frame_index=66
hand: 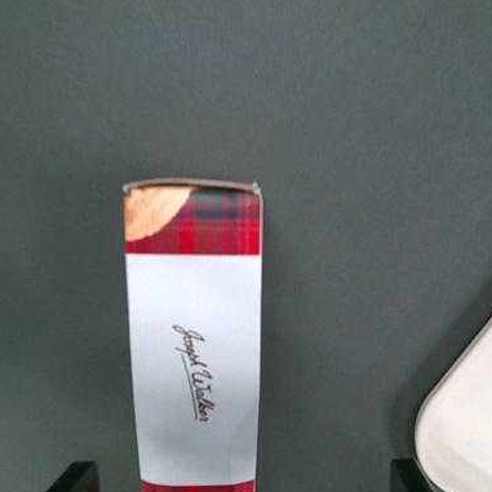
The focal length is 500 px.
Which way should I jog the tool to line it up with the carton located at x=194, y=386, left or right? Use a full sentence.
Relative to the gripper, the carton located at x=194, y=386 is on the left.
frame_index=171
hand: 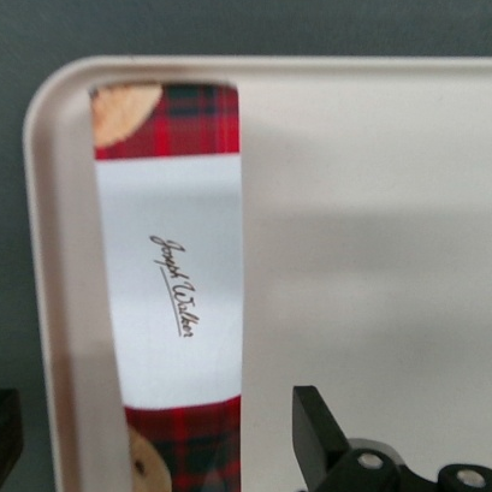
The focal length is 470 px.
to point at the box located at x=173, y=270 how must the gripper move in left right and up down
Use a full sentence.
Before approaching the box located at x=173, y=270, the arm must first move 0.7 cm to the right and 4.1 cm up.
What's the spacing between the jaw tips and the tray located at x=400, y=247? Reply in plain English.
Distance from the fingertips to the tray located at x=400, y=247: 13.2 cm.
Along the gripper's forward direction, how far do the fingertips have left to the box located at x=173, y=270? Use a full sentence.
The remaining forward travel before the fingers are even with the box located at x=173, y=270 is 0.9 cm.
